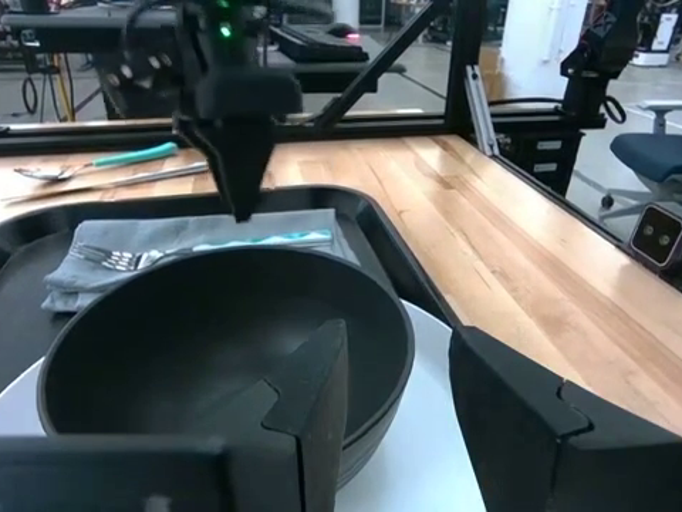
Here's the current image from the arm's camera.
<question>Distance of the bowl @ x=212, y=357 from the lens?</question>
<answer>About 269mm</answer>
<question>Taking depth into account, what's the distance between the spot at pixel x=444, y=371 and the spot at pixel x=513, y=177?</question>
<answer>About 389mm</answer>
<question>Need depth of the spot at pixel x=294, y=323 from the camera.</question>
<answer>About 272mm</answer>
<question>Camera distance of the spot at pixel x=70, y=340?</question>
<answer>About 209mm</answer>
